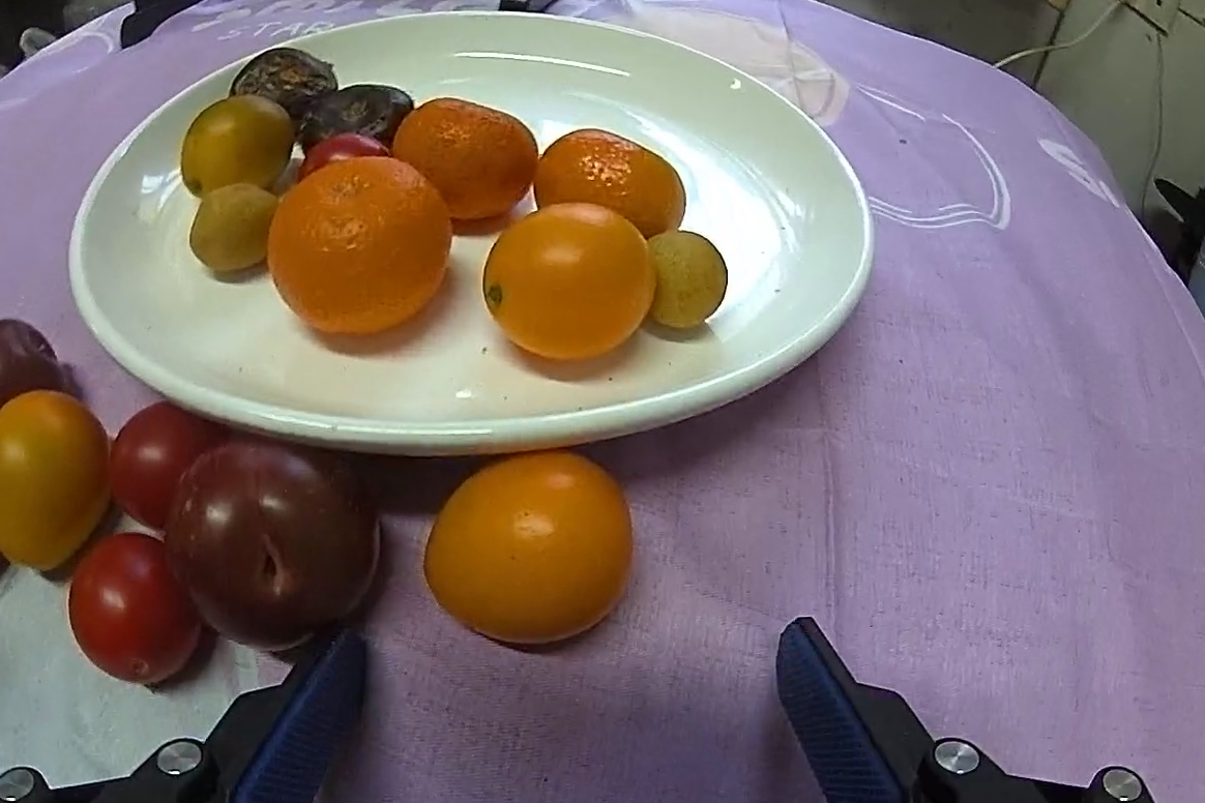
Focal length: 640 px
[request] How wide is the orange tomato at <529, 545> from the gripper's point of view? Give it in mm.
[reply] About 38 mm.
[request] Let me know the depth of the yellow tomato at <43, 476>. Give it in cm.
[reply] Its depth is about 10.3 cm.
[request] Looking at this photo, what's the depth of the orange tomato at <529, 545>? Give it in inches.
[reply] The orange tomato at <529, 545> sits about 4.2 in away.
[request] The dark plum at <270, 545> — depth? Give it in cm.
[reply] Depth: 9.7 cm.
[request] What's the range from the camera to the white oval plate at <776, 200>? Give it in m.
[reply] About 0.205 m.
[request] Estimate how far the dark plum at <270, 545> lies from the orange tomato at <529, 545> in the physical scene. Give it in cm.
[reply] approx 4.4 cm
